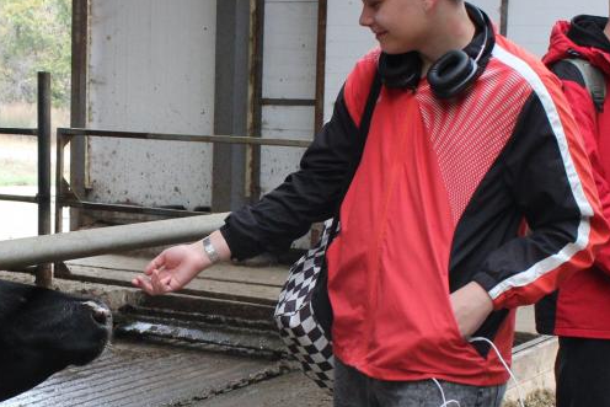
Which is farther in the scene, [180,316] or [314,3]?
[314,3]

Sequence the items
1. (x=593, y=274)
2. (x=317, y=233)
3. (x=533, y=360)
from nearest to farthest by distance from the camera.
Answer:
(x=593, y=274) → (x=533, y=360) → (x=317, y=233)

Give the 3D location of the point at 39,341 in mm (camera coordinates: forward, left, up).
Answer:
(2841, 611, -316)

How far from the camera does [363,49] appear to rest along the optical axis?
9.10 metres

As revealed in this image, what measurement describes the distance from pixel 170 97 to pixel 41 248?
26.7ft

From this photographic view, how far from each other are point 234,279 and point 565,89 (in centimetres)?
531

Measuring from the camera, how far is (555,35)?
3082 mm

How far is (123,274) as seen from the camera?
313 inches

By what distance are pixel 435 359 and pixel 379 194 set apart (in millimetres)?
301

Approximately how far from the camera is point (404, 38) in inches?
84.3

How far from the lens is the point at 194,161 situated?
33.5 ft

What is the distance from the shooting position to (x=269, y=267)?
365 inches

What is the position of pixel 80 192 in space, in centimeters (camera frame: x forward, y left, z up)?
(1074, 193, 10)

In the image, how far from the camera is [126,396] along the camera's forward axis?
17.4 ft

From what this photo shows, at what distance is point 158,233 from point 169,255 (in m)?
0.41

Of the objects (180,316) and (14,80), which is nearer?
(180,316)

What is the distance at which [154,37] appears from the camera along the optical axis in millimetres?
10439

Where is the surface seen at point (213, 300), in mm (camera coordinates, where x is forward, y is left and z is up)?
(6916, 505, -536)

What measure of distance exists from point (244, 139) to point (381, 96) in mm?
4398

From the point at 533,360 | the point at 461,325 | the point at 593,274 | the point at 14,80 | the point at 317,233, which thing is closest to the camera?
the point at 461,325

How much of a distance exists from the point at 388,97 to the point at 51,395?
11.2ft

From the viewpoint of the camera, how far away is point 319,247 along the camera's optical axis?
2.42m

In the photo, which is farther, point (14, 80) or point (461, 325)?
point (14, 80)
